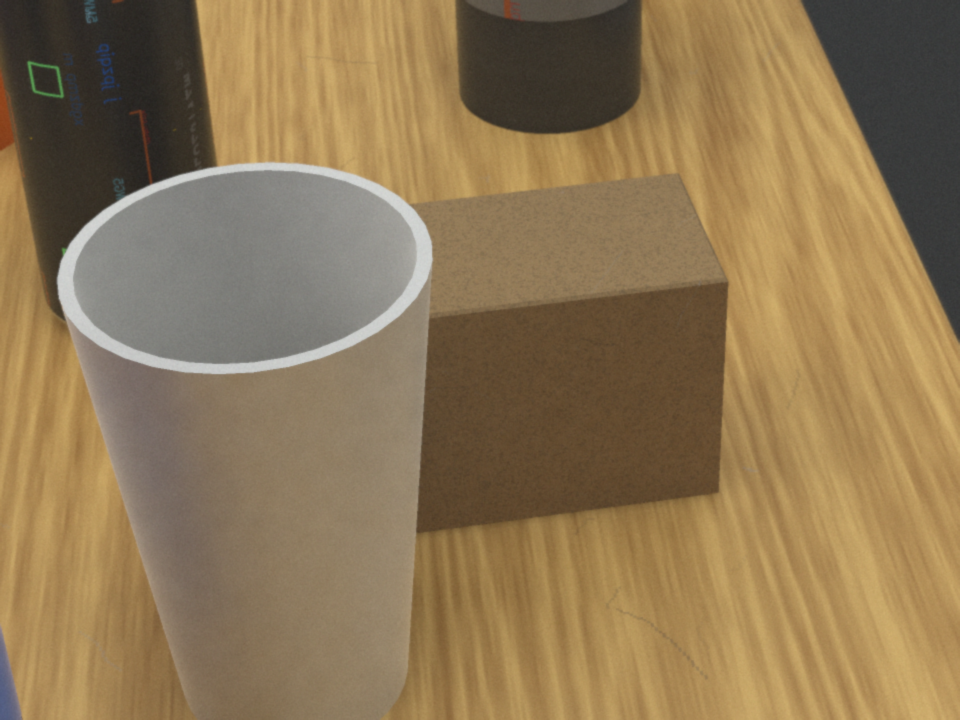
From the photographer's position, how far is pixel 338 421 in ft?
1.29

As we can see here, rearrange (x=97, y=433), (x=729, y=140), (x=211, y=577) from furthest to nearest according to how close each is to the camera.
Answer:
(x=729, y=140) > (x=97, y=433) > (x=211, y=577)

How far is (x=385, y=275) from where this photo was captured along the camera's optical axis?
1.419ft

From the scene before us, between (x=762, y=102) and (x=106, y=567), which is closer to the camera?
(x=106, y=567)

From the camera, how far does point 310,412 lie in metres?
0.39

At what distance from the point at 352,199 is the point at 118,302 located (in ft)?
0.17

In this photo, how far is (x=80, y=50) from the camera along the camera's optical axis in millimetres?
521

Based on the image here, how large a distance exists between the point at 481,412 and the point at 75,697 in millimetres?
114

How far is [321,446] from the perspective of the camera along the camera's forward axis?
0.40m

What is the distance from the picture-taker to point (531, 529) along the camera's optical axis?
0.51 meters

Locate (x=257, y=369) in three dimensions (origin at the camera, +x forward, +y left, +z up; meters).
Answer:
(0.379, 0.041, -0.002)

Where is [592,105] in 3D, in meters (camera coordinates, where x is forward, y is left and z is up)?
(0.659, -0.036, 0.081)

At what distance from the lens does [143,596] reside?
1.629ft

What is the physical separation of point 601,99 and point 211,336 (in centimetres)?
24.2

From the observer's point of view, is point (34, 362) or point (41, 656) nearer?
point (41, 656)

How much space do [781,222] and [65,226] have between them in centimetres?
20.9

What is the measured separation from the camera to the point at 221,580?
41.8 cm
